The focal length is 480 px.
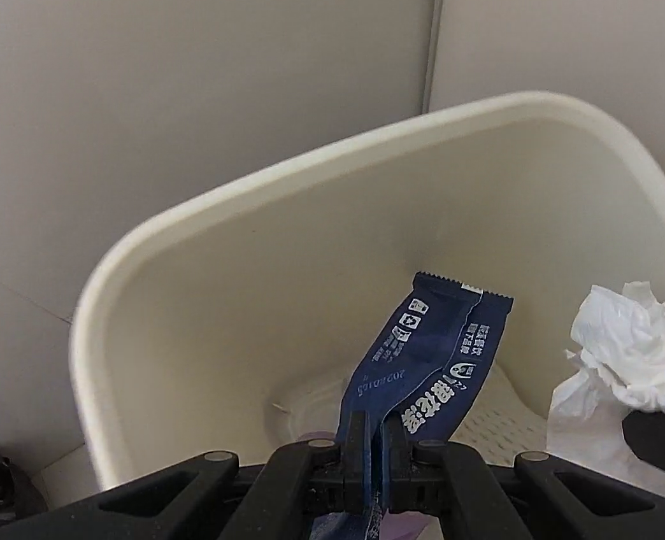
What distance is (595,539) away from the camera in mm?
56

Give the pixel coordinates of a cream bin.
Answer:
(276, 177)

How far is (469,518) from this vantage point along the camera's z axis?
0.221 ft

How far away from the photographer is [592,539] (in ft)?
0.18

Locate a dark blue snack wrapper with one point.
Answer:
[430,362]

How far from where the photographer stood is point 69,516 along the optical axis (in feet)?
0.21

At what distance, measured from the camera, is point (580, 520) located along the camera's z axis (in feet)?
0.20
